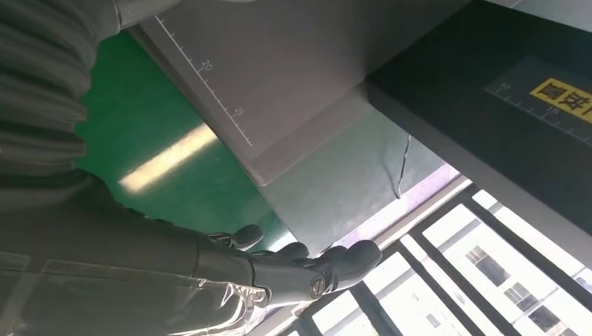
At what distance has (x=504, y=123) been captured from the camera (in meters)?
0.232

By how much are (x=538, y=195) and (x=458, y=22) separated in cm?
19.3

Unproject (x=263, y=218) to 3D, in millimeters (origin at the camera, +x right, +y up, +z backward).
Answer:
(-48, -74, -447)

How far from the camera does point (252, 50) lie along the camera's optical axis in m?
0.233

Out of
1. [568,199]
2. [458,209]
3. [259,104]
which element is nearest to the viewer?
[568,199]

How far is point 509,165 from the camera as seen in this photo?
217 millimetres

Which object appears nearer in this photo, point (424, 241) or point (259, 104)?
point (259, 104)

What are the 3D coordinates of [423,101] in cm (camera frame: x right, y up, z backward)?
(11.2, 5.9, -27.0)

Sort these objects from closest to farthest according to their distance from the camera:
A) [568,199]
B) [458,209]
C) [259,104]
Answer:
1. [568,199]
2. [259,104]
3. [458,209]

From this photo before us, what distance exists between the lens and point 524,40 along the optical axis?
0.267 meters

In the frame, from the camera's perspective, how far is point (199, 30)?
20.5 centimetres

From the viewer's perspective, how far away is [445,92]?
26.7 cm

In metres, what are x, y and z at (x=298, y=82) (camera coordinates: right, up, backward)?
(0.003, 0.075, -0.271)

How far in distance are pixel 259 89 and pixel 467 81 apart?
0.587ft

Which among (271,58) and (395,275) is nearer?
(271,58)

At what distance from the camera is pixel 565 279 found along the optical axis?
6.599 feet

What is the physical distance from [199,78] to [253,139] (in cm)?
7.9

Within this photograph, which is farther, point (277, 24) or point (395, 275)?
point (395, 275)

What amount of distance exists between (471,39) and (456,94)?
69mm

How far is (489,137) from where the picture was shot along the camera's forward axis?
0.232 metres

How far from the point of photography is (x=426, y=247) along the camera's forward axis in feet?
7.457

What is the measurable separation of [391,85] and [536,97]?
0.114m

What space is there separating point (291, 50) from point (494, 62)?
0.176 metres
